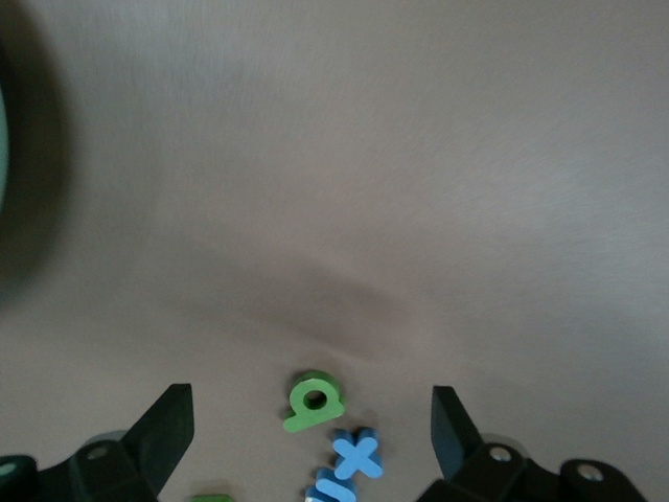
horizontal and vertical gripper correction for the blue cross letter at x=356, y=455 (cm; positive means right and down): +2, +4
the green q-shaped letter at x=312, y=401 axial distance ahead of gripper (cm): 4
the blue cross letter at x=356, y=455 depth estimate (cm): 20
